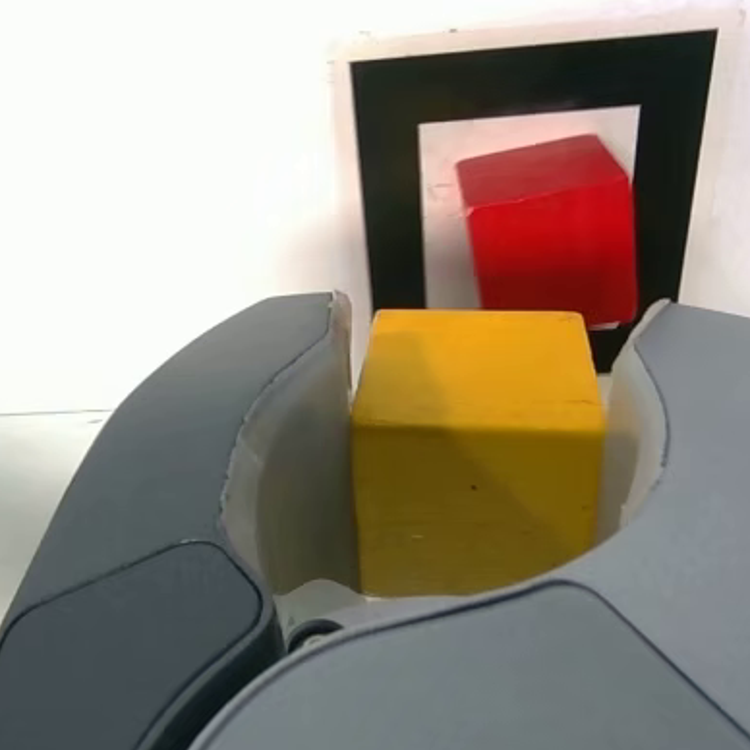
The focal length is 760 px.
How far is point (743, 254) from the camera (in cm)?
23.1
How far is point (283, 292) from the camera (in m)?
0.245
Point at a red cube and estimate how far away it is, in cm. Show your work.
Pixel: (549, 205)
Endpoints: (473, 252), (633, 223)
Size in pixels = √((633 − 473)² + (252 − 223)²) = 163 px
Actual size ≈ 4.0 cm
Depth = focal length × actual size / size in pixels = 760 × 4.0 / 163 = 18.7 cm
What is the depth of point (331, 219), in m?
0.231
